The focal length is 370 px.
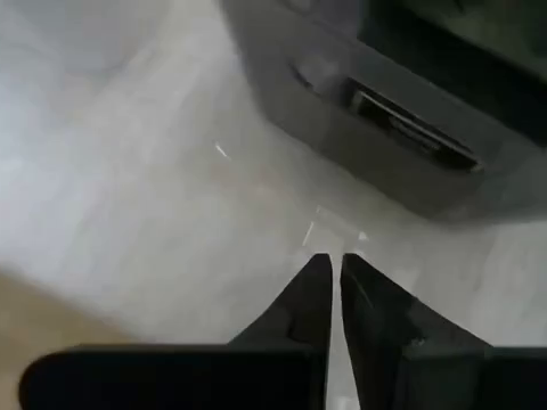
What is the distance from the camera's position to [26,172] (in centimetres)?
15.8

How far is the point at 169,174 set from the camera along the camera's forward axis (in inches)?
6.17

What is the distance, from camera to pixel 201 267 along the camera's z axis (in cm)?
14.7

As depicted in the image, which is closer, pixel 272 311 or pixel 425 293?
pixel 272 311

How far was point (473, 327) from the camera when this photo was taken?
0.455 ft

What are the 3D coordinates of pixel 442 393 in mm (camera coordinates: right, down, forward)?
(21, 23, 44)

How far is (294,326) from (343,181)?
0.329ft

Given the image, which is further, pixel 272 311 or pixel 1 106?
pixel 1 106

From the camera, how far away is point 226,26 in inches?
6.83

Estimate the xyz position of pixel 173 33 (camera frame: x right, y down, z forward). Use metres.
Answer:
(-0.045, -0.079, 0.174)

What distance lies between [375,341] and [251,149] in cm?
10.6

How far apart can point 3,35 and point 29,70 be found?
21mm

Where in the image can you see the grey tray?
[416, 148]

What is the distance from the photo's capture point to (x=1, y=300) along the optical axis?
0.455ft

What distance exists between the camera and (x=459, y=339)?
0.057 metres

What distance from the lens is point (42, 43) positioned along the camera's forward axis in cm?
17.3

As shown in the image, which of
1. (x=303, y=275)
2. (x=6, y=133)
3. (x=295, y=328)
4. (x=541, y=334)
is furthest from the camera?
(x=6, y=133)

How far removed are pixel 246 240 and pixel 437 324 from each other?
0.096 meters
